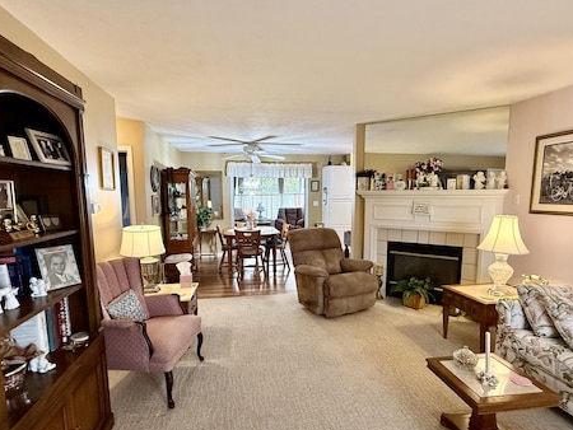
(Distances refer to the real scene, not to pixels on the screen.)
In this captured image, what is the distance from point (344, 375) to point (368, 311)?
157cm

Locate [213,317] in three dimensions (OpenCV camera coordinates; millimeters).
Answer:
(-844, 1197, 3887)

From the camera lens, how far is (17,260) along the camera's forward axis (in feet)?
5.17

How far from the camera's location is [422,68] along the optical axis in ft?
8.44

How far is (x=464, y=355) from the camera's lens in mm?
1973

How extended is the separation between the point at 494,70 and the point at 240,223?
219 inches

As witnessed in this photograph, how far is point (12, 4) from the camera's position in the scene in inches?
70.0

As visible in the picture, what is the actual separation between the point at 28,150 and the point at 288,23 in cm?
146

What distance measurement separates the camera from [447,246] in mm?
4202

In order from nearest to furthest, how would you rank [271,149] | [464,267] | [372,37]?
[372,37] → [464,267] → [271,149]

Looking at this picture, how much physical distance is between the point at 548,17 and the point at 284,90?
1977 millimetres

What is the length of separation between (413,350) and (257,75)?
2.76m

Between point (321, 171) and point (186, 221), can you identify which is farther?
point (321, 171)

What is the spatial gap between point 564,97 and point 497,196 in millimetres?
1092

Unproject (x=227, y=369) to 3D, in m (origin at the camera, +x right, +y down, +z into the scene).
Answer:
(-0.49, 1.28, 2.74)

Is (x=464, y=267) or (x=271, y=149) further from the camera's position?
(x=271, y=149)

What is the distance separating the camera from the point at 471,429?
6.03 ft

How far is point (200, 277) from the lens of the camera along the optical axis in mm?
5644

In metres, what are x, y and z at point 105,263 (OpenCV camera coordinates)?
(-1.36, 0.38, 2.57)

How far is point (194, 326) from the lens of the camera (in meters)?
2.65

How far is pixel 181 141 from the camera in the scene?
643cm

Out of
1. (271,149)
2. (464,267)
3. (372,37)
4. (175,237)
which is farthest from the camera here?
(271,149)

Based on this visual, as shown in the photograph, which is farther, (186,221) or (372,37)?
(186,221)
